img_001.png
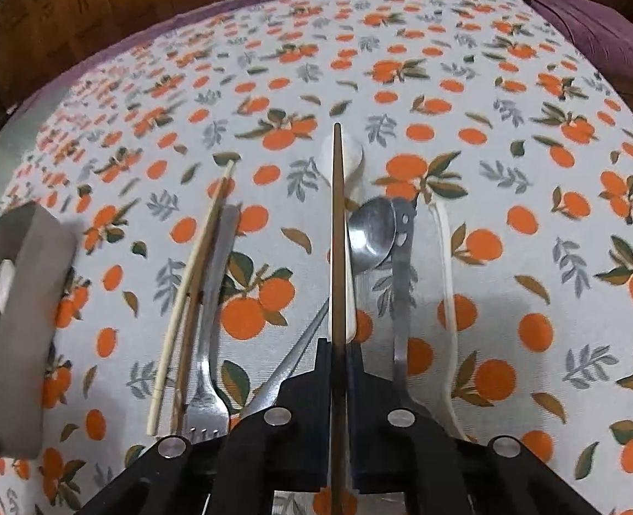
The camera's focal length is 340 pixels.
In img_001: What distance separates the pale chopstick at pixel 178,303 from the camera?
around 7.7in
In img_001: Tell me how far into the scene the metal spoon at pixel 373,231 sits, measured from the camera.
around 6.9in
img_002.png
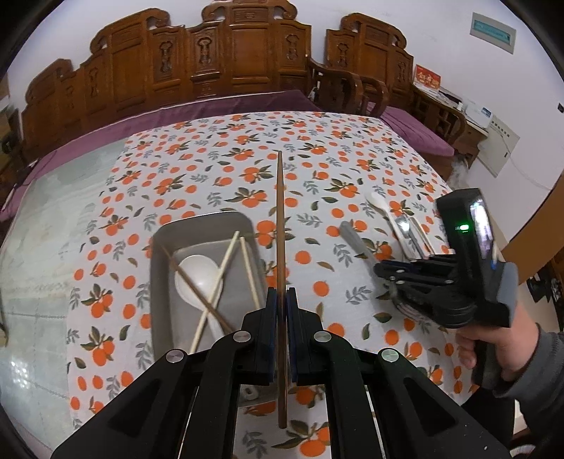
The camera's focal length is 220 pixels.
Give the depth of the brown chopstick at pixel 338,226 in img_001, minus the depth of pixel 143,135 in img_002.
-12.4in
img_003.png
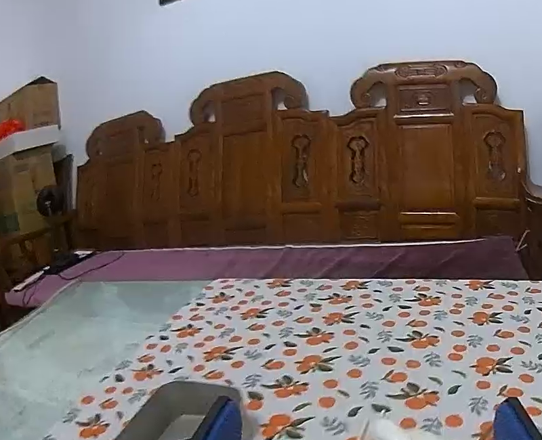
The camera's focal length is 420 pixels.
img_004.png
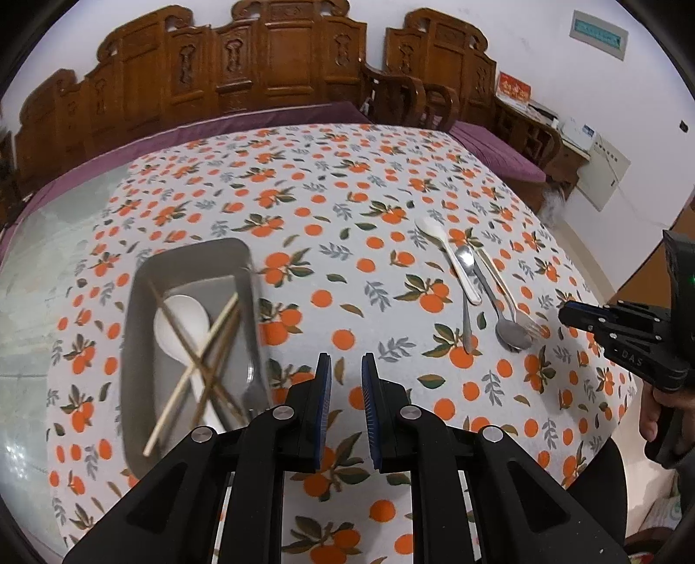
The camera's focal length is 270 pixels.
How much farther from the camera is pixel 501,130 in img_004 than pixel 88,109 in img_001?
28.0in
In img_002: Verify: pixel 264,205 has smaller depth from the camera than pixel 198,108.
yes
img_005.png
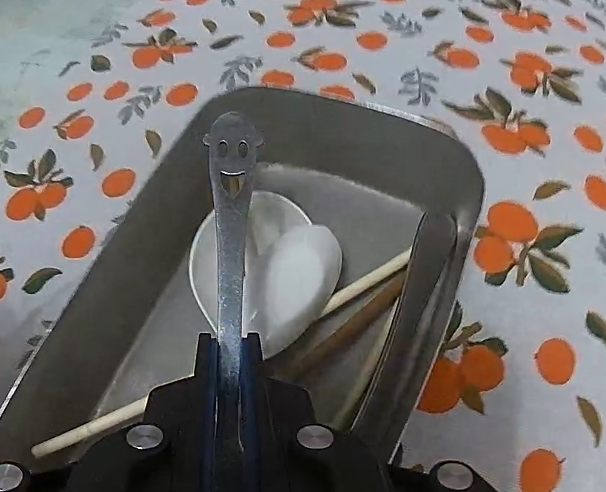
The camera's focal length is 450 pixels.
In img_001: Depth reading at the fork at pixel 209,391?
around 6.5in
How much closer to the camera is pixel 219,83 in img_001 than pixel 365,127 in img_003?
45.8in
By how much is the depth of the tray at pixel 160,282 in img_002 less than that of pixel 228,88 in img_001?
3.5in
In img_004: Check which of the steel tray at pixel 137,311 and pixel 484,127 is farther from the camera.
pixel 484,127
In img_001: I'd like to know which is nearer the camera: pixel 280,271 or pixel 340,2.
pixel 280,271
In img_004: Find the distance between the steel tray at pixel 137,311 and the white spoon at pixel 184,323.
around 2.0in
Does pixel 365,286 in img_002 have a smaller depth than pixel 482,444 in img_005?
no
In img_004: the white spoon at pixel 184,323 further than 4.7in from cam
yes
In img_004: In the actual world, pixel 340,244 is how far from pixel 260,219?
around 4.5in
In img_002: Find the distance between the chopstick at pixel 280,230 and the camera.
around 5.9in
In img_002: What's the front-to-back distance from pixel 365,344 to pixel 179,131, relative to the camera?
around 10.3in
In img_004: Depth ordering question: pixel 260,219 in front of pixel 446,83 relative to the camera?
yes
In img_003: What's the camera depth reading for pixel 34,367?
around 28.0in
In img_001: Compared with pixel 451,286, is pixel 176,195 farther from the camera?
yes
